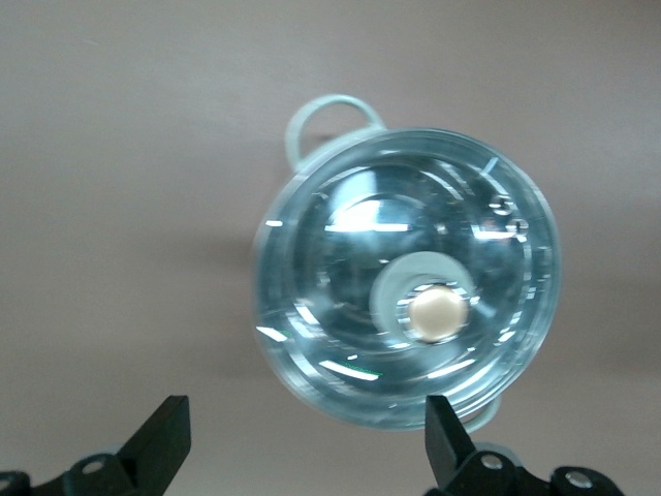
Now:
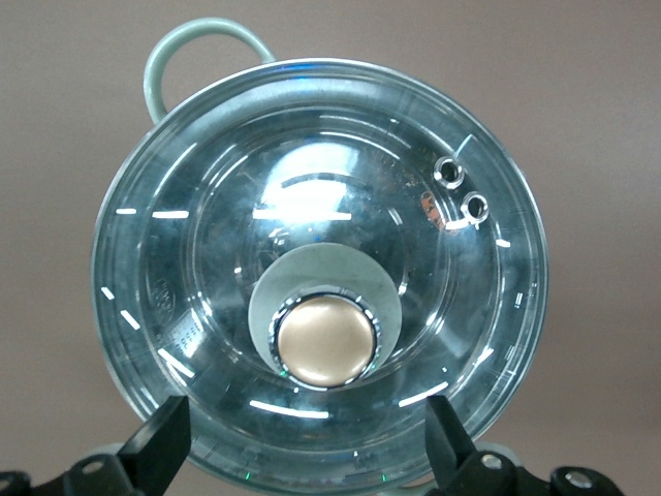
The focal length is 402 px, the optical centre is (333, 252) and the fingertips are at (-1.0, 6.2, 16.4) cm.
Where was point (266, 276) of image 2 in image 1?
[390, 273]
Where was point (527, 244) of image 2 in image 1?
[544, 240]
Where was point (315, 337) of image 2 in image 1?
[435, 311]
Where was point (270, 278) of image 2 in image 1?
[393, 275]
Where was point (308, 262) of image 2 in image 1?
[415, 264]
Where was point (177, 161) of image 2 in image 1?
[314, 192]
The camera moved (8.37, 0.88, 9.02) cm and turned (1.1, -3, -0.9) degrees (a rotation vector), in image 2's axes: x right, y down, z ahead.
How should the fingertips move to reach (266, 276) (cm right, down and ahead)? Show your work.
Same point in image 1: (390, 273)
Lens distortion: small
Without the rotation = (390, 273) rotated by (-1.1, 3, 0.9) degrees = (411, 282)
Parallax in x = 411 - 266 = 145 px
Pixels from centre = 411 - 333 = 78 px
Depth = (focal length * move right - pixels from centre * move ahead) / parallax = (402 * 8.37 - 78 * 9.02) / 145 = (3364.74 - 703.56) / 145 = 2661.18 / 145 = 18.4 cm
Right of the camera = (x - centre x) * depth / focal length = (266 - 333) * 18.4 / 402 = -3.1 cm
Down from the camera = (y - centre y) * depth / focal length = (276 - 252) * 18.4 / 402 = 1.1 cm
From the fingertips = (right, down, depth) - fingertips = (-3.1, 1.1, 18.4) - (-1.0, 6.2, 16.4) = (-2.1, -5.1, 2.0) cm
Would the fingertips close on that exact spot? no
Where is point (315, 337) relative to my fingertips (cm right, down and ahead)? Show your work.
Same point in image 1: (435, 311)
Lens distortion: small
Without the rotation = (435, 311) rotated by (-1.1, 3, 0.9) degrees = (457, 322)
Parallax in x = 457 - 315 = 142 px
Pixels from centre = 457 - 333 = 124 px
Depth = (focal length * move right - pixels from centre * move ahead) / parallax = (402 * 8.37 - 124 * 9.02) / 142 = (3364.74 - 1118.48) / 142 = 2246.26 / 142 = 15.8 cm
Right of the camera = (x - centre x) * depth / focal length = (315 - 333) * 15.8 / 402 = -0.7 cm
Down from the camera = (y - centre y) * depth / focal length = (337 - 252) * 15.8 / 402 = 3.3 cm
From the fingertips = (right, down, depth) - fingertips = (-0.7, 3.3, 15.8) - (-1.0, 6.2, 16.4) = (0.3, -2.9, -0.6) cm
Would the fingertips close on that exact spot? no
